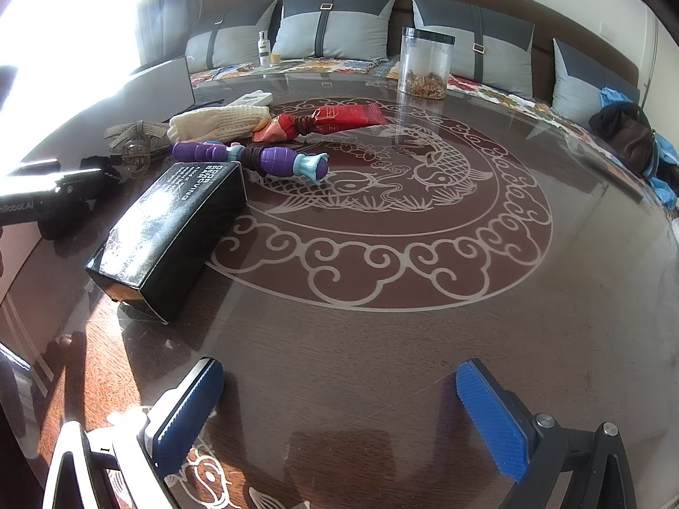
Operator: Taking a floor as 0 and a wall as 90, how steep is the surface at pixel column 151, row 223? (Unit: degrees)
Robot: 1
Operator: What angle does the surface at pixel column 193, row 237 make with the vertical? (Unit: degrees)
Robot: 1
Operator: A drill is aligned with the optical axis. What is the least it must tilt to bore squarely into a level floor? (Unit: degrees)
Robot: 41
